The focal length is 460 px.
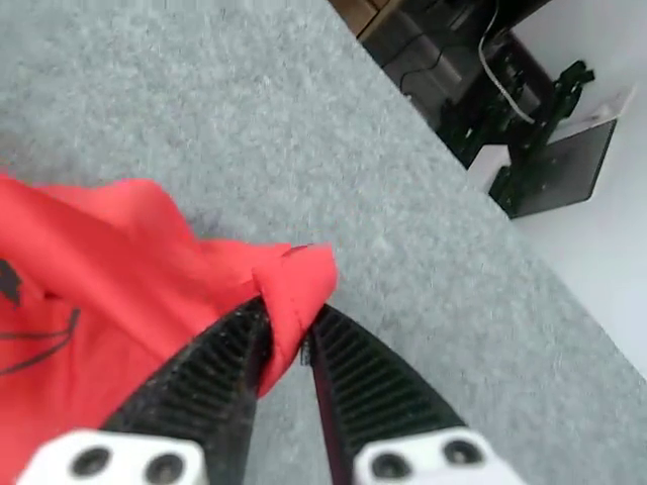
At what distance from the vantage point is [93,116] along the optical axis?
0.850 ft

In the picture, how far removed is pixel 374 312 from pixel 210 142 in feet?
0.50

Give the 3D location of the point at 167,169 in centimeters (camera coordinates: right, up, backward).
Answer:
(-8.8, 4.0, -27.0)

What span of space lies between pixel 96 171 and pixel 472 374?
0.917 feet

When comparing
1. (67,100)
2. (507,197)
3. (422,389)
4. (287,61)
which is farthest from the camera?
(507,197)

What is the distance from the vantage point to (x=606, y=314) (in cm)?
60.6

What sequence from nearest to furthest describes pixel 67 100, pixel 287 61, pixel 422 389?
pixel 422 389 → pixel 67 100 → pixel 287 61

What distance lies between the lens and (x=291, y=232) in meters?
0.29

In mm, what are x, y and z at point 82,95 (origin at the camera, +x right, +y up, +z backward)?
(-132, 79, -259)

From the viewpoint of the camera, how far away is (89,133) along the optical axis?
10.10 inches

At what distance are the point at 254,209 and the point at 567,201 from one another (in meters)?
0.66

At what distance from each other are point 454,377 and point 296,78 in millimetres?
236

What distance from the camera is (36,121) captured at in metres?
0.25

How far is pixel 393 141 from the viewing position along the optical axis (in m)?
0.34

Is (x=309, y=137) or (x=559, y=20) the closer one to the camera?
(x=309, y=137)

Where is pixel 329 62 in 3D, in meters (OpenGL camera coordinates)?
(0.008, 0.126, -0.332)

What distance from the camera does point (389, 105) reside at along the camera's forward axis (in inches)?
13.67

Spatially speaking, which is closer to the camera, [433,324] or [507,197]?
[433,324]

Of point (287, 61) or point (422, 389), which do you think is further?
point (287, 61)

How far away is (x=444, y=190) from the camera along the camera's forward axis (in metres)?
0.35

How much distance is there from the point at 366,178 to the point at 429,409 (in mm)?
250

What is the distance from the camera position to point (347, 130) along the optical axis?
32.7 cm

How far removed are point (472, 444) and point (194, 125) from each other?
0.821 ft
